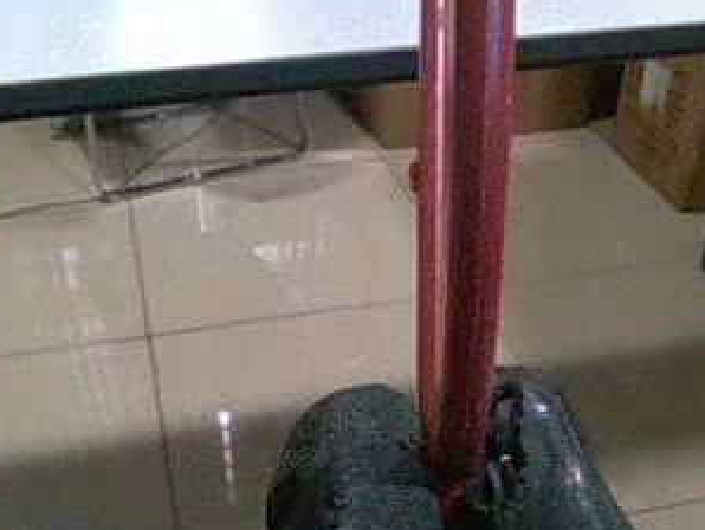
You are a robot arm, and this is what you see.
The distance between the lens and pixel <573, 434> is 7.6 centimetres.
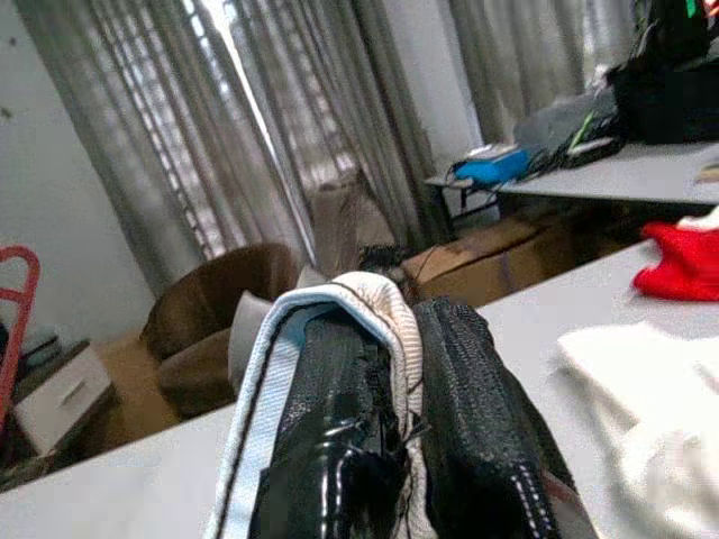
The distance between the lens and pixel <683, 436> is 26.3 centimetres.
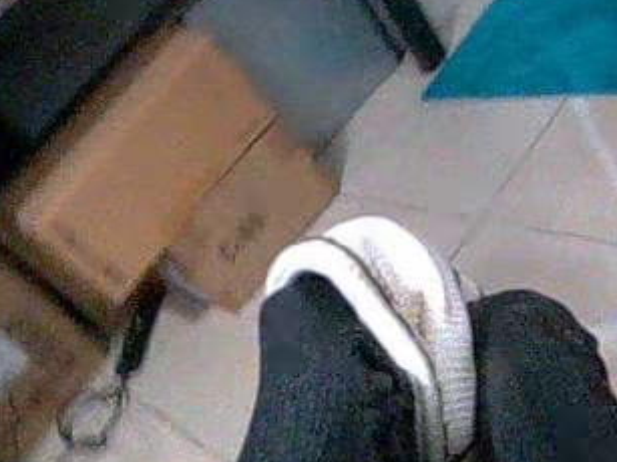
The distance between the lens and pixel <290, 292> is 8.4 centimetres.
